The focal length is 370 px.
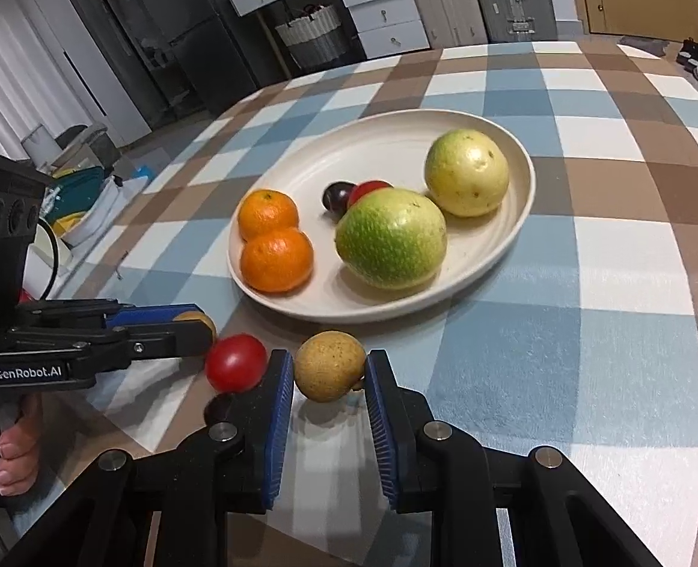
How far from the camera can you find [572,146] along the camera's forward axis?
269 mm

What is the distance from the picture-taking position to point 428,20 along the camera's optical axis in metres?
1.689

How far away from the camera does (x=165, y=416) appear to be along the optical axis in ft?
0.753

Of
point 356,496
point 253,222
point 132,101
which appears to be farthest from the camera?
point 132,101

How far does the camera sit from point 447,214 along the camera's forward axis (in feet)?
0.838

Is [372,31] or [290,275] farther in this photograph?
[372,31]

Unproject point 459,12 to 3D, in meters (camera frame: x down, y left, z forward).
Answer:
(-1.486, -0.638, 1.572)

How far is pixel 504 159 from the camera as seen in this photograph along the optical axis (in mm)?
215

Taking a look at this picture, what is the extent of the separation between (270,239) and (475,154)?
14.0 centimetres

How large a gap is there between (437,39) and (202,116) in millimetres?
2474

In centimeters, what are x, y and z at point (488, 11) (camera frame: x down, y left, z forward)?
(-146.1, -78.9, 150.0)

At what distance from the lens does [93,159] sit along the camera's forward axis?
4.665 feet

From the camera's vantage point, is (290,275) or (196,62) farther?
(196,62)

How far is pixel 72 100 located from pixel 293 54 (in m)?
2.932

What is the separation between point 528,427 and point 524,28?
2.145 meters

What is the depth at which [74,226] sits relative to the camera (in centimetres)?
79.7

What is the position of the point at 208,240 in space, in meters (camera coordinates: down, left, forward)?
(-0.044, 0.144, 0.360)

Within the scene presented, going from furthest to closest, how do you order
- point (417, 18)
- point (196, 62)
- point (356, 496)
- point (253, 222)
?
point (196, 62), point (417, 18), point (253, 222), point (356, 496)

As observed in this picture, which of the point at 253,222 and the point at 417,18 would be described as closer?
the point at 253,222

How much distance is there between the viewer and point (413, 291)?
22.0cm

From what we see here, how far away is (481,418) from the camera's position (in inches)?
6.56

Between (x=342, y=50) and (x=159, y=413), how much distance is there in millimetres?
2553

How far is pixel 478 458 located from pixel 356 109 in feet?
1.555
